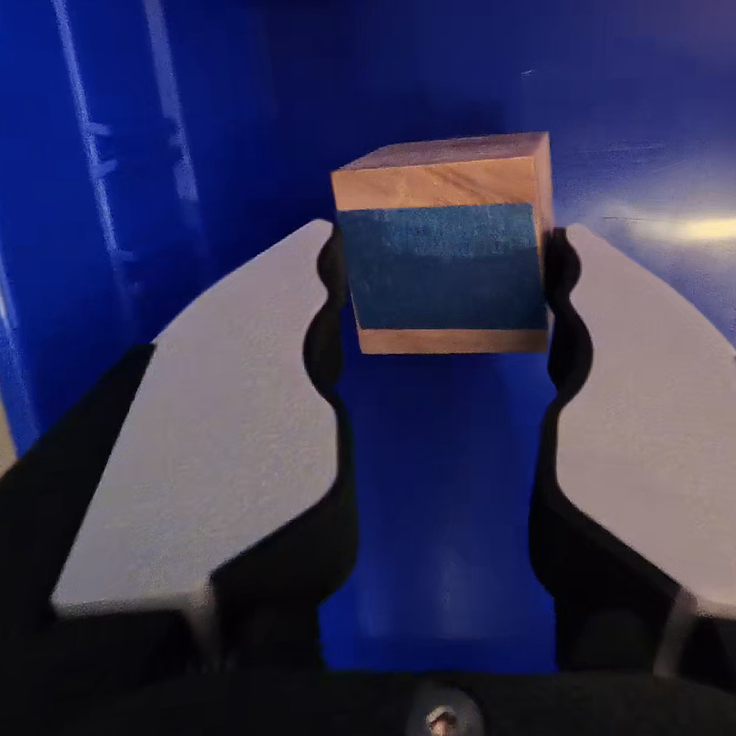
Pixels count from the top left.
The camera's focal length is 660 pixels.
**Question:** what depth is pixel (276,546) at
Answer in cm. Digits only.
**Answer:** 7.2

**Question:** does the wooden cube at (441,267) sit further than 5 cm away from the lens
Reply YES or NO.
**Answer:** YES

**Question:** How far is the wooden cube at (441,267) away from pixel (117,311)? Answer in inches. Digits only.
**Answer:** 2.4

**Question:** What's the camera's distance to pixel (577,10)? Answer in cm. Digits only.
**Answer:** 15.5

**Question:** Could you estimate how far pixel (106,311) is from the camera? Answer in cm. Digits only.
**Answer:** 12.6

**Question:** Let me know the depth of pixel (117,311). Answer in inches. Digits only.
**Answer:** 5.1

